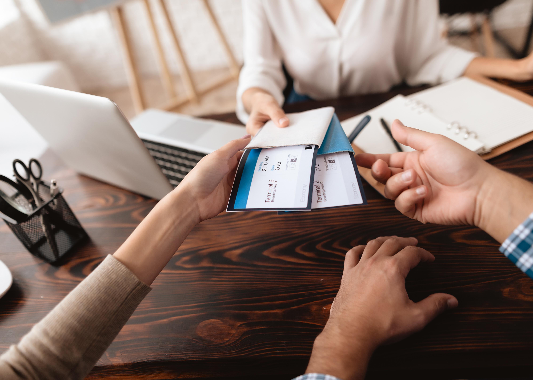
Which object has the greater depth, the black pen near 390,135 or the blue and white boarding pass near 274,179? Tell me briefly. The black pen, by depth.
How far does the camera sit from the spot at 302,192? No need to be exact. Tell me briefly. Looks like 15 inches.
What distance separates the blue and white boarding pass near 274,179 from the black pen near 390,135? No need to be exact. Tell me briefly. Somewhere around 9 inches.
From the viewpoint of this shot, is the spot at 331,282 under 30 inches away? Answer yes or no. Yes.
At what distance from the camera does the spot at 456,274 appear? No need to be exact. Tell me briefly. Roughly 16 inches.
